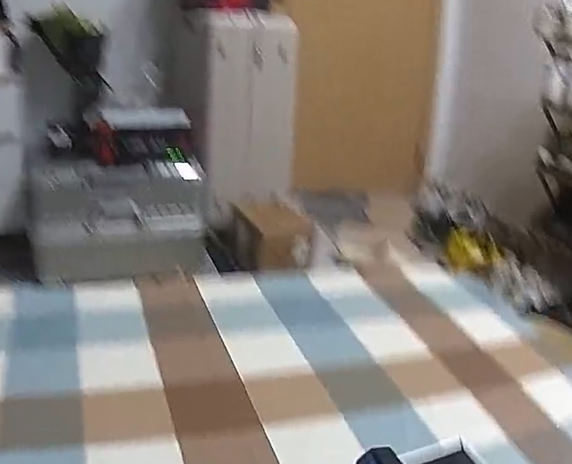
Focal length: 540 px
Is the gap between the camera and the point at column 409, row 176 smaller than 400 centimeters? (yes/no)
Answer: yes
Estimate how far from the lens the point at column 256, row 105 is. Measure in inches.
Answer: 62.9 inches
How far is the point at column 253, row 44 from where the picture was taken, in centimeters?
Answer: 152.5 centimeters
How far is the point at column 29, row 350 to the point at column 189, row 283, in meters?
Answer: 0.195 meters
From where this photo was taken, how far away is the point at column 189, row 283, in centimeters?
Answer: 56.8 centimeters
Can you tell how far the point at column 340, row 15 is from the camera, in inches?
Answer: 84.0 inches
